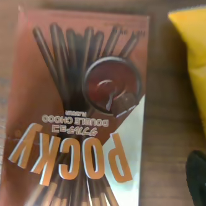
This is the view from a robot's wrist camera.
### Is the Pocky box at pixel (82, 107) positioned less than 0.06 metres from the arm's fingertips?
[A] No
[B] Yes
B

